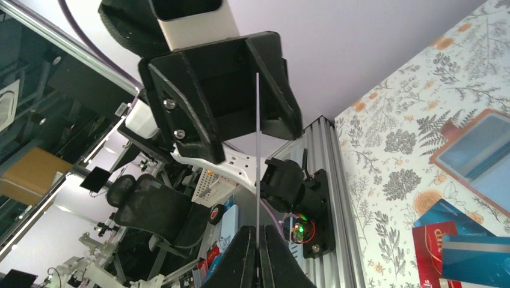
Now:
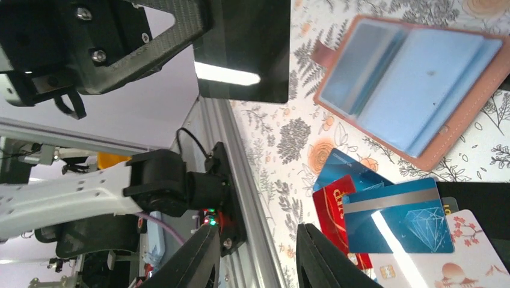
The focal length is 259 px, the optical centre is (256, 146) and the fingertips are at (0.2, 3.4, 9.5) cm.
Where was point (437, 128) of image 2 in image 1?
out of view
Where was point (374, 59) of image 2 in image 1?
[499, 143]
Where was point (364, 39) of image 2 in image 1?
[491, 127]
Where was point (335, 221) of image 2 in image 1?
[431, 252]
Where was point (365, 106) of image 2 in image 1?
[481, 174]
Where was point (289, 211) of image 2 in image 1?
[385, 236]
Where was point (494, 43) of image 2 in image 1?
out of view
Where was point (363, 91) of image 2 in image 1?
[482, 163]
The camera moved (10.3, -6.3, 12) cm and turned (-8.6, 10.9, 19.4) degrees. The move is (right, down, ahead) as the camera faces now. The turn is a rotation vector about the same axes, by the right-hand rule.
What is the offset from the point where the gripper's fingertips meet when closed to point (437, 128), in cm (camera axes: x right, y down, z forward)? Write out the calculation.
Same point in image 1: out of view, so can't triangulate
Depth by eye ≈ 19.2 cm
Right of the camera ≈ 13.6 cm
Down from the camera ≈ -1.4 cm
Offset = (right, down, depth) − fingertips = (13.6, -1.4, 19.2) − (0.2, 3.4, 9.5) = (13.4, -4.8, 9.7) cm
Would closing now pinch that exact spot? no
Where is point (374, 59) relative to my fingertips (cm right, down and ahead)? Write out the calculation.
Same point in image 1: (499, 143)
Lens distortion: small
Without the rotation = (499, 143) rotated by (8.6, -10.9, -19.4) degrees = (408, 43)
Shift in x = 408 − 374 = 34 px
Pixels from centre = 408 − 256 = 152 px
Depth = (focal length × move right − pixels from centre × move ahead) / shift = (259 × 10.3 − 152 × 12) / 34 = (2667.7 − 1824) / 34 = 843.7 / 34 = 24.8 cm
Right of the camera ≈ 11.5 cm
Down from the camera ≈ -8.4 cm
Offset = (right, down, depth) − fingertips = (11.5, -8.4, 24.8) − (0.2, 3.4, 9.5) = (11.3, -11.8, 15.3) cm
Would closing now pinch that exact spot? no
